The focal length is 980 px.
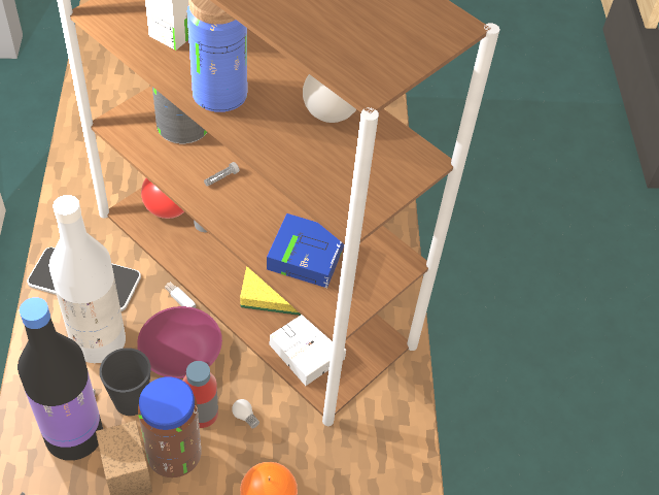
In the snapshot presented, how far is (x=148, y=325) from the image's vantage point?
4.520 ft

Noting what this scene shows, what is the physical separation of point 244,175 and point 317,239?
0.532 feet

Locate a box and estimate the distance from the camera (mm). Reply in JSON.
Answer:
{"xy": [303, 349], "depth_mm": 1362}

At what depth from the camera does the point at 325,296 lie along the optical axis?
1216mm

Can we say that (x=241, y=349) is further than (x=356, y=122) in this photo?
Yes

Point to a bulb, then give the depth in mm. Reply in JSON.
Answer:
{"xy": [244, 413], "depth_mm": 1310}

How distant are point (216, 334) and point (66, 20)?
467 millimetres

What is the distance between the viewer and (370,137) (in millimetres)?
878

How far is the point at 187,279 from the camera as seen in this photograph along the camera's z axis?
145.3 centimetres

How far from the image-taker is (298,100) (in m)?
1.143

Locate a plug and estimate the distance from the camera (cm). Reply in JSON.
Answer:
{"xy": [179, 295], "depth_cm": 142.9}

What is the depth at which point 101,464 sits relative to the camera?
1.278 metres

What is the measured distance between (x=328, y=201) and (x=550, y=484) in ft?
4.273

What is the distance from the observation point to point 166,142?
1352 millimetres

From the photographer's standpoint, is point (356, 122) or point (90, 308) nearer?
point (356, 122)

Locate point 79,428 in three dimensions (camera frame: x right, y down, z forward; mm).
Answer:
(-311, 225, 1222)

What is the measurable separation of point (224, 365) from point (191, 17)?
1.759 ft

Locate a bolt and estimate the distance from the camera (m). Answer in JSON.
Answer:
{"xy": [222, 173], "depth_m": 1.310}

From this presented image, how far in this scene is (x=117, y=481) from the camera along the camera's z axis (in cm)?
119.8

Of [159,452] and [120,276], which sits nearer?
[159,452]

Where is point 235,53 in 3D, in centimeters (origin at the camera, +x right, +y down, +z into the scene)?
(-10.1, -20.9, 105.5)
